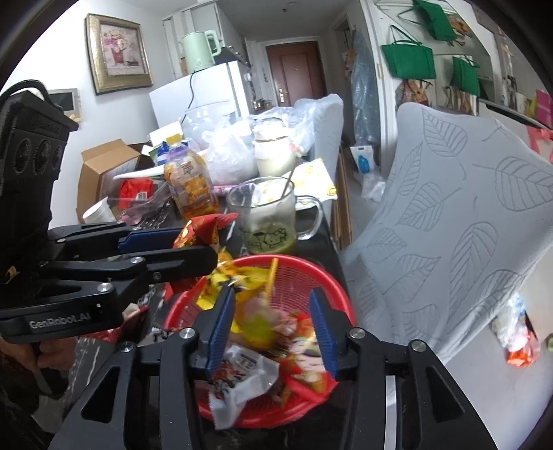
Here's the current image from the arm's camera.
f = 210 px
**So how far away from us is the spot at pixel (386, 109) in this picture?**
1.369 metres.

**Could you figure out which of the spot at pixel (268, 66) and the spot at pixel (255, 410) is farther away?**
It would be the spot at pixel (268, 66).

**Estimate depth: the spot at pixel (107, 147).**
The spot at pixel (107, 147) sits about 0.518 metres away.

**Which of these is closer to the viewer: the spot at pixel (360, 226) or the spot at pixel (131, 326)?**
The spot at pixel (131, 326) is closest.

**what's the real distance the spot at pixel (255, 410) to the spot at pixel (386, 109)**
approx 1.988 metres

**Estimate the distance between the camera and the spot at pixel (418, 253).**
I'd say 0.346 metres.

